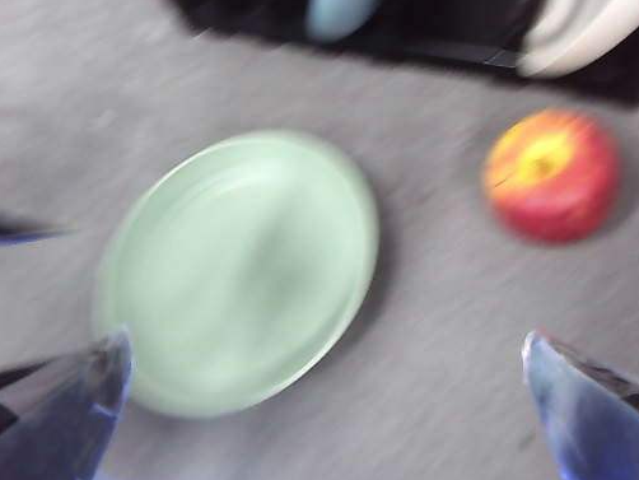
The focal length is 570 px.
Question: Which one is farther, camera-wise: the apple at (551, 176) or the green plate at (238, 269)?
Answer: green plate

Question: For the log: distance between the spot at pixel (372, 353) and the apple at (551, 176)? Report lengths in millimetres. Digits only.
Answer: 151

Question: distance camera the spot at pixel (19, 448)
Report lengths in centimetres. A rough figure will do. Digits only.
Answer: 9

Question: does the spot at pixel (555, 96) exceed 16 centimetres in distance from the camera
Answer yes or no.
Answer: Yes.

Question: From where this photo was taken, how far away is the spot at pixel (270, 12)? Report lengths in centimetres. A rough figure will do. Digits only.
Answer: 49

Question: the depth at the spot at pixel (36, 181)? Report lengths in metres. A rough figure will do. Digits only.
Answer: 0.53

